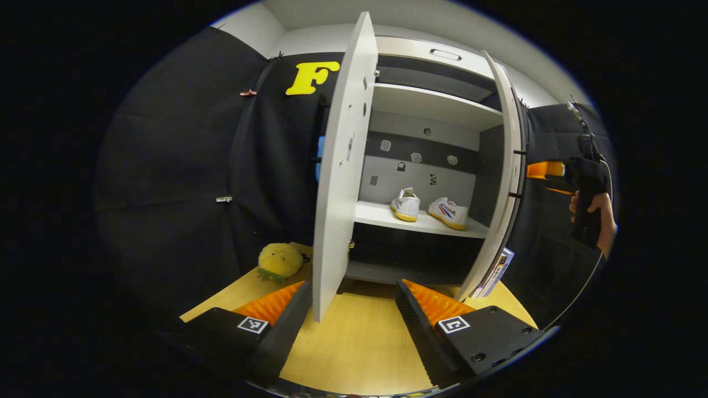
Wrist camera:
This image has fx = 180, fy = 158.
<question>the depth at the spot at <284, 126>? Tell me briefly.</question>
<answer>The depth is 815 mm.</answer>
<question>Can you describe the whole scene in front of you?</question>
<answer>A white cabinet stands open on a light wooden surface, with a pair of white shoes on one of its shelves. Black fabric hangs around it, with a yellow letter F on the left and a round yellow plush toy below. On the right, a person's hand holds a black device with an orange tip, and your own black and orange gripper fingers are at the bottom of the view.</answer>
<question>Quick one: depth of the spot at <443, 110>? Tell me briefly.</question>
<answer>Depth: 509 mm.</answer>
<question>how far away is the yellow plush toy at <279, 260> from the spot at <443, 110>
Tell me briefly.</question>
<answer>The distance is about 865 mm.</answer>
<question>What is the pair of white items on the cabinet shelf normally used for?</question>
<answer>Wearing on the feet.</answer>
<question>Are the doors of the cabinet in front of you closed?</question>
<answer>No, the cabinet doors are standing open.</answer>
